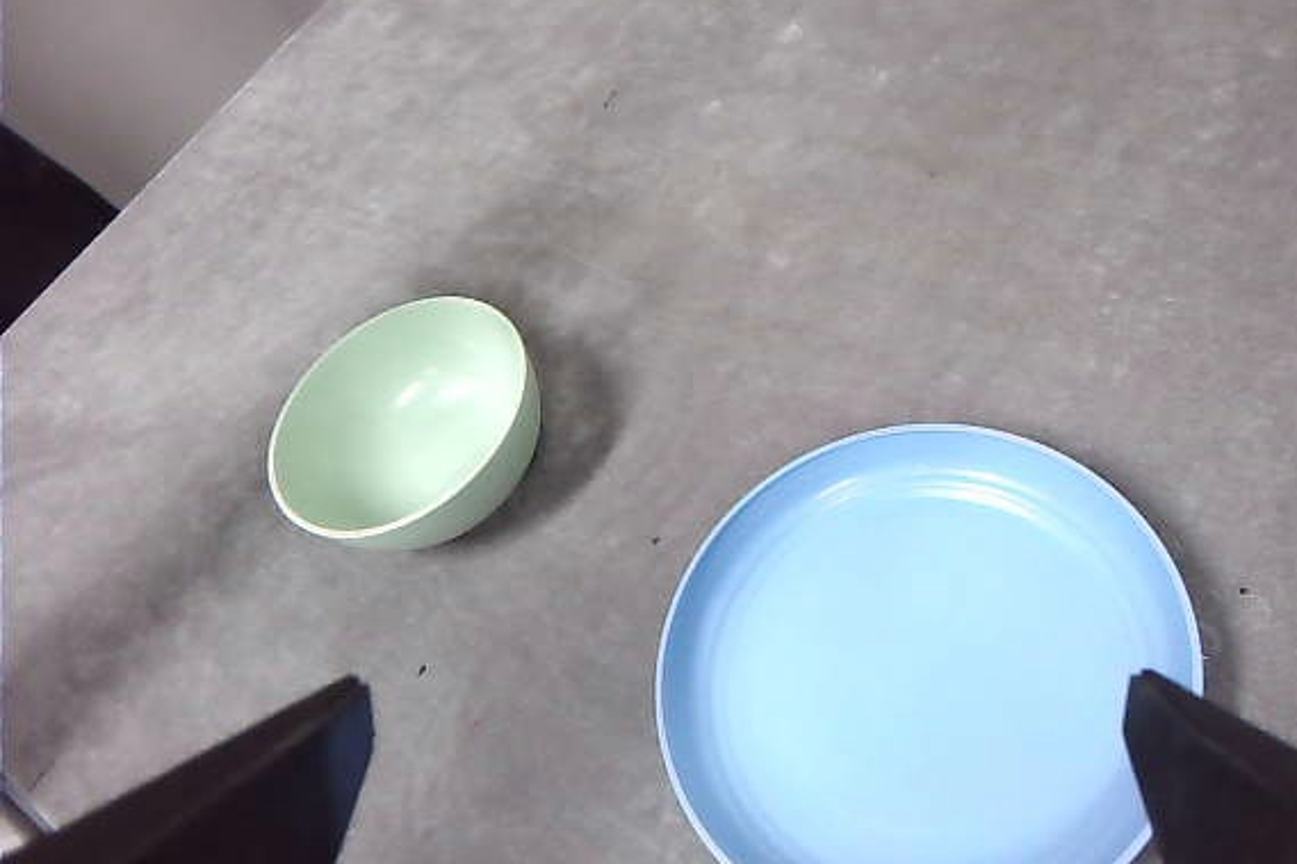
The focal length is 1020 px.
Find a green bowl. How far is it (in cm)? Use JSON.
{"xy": [402, 438], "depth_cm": 55.4}
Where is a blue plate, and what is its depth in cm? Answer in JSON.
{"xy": [908, 632], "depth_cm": 40.9}
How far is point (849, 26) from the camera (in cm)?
61.9
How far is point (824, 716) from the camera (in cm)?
40.1
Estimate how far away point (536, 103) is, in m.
0.674
